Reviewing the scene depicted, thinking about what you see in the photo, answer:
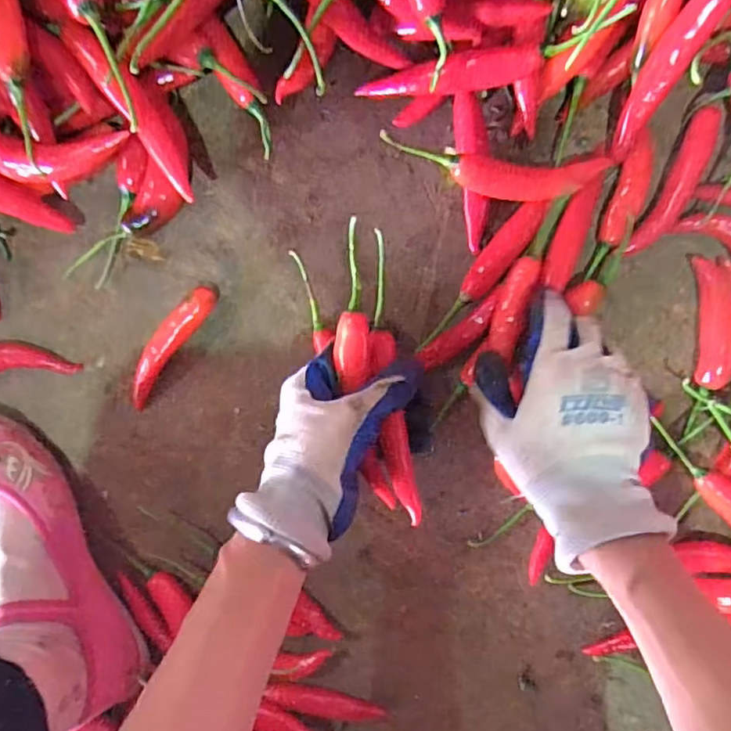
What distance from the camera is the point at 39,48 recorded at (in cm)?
34.7

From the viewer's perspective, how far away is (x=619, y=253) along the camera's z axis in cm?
40.7

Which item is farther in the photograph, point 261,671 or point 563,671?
point 563,671

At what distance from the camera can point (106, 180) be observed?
40.5cm

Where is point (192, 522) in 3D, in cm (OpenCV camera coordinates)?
(-12.7, 11.6, 41.8)

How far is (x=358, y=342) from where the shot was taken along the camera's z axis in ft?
1.160

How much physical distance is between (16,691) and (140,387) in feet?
0.654

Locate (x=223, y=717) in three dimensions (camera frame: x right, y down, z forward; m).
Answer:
(-0.068, 0.168, 0.264)

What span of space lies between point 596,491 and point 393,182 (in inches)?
9.68

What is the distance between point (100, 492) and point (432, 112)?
1.171 ft

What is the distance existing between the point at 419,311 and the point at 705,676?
0.891ft

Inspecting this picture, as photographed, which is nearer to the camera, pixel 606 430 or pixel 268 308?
pixel 606 430

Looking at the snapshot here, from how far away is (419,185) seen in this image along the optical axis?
1.366 ft

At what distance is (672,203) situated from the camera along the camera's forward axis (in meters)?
0.407

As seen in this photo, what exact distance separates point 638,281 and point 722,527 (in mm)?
195

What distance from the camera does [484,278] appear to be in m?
0.407

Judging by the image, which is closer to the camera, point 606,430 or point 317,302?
point 606,430

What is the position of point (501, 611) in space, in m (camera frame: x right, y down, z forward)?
(0.105, 0.190, 0.435)

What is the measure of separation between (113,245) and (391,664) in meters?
0.371

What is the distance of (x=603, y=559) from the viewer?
29.5 centimetres

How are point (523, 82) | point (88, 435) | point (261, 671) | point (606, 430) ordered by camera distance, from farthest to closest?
point (88, 435) → point (523, 82) → point (606, 430) → point (261, 671)

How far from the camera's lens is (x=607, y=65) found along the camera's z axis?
407 millimetres

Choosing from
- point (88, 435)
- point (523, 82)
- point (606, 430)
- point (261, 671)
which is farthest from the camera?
point (88, 435)
